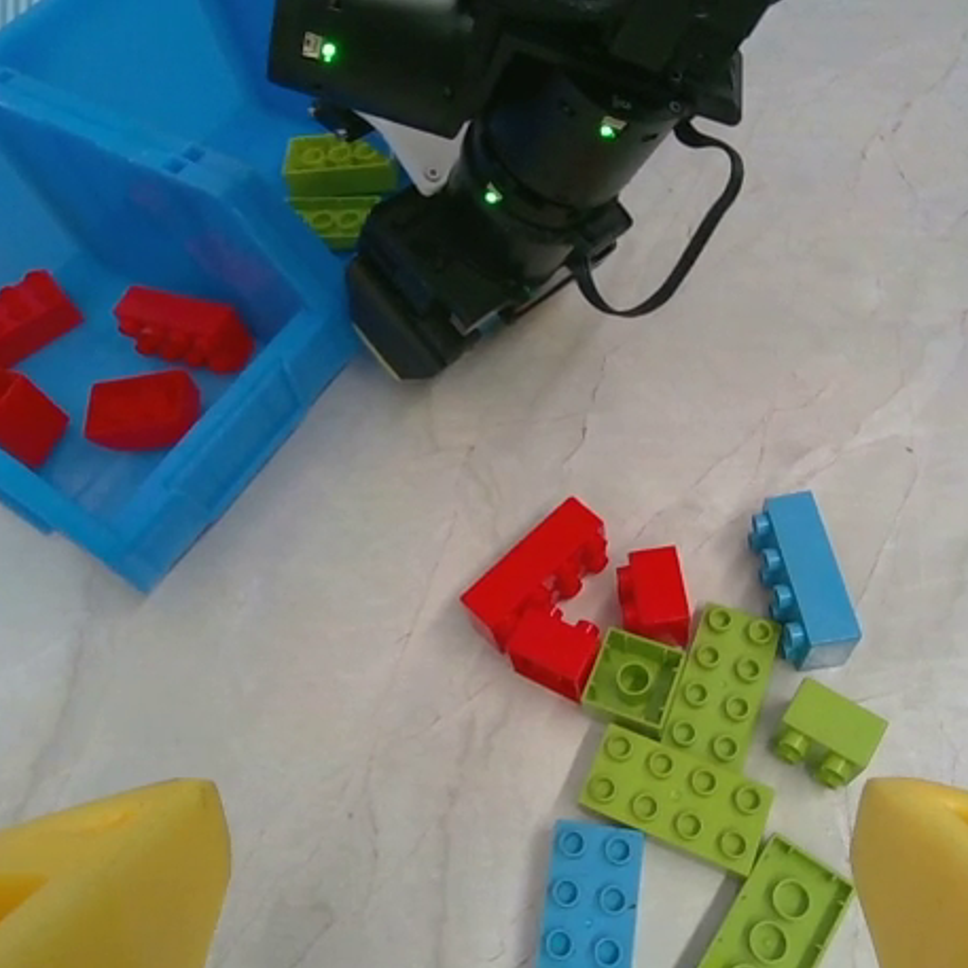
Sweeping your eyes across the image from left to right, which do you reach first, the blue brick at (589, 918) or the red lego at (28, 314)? the red lego
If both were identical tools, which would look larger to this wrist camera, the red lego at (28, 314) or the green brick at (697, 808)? the green brick
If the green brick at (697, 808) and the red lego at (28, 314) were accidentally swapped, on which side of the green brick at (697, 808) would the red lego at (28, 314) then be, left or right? right
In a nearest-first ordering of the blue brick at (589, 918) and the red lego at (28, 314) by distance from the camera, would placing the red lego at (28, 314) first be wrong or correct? wrong
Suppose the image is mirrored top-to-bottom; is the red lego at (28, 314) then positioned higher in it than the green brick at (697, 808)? no
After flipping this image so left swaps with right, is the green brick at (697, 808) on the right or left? left
